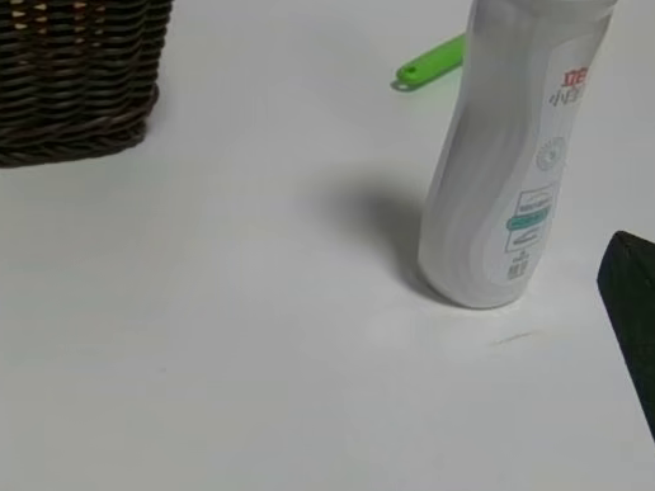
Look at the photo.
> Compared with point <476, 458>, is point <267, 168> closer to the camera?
No
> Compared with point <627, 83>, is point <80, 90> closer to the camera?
Yes
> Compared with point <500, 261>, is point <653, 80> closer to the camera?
No
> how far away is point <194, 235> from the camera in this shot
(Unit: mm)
I'd estimate 369 mm.
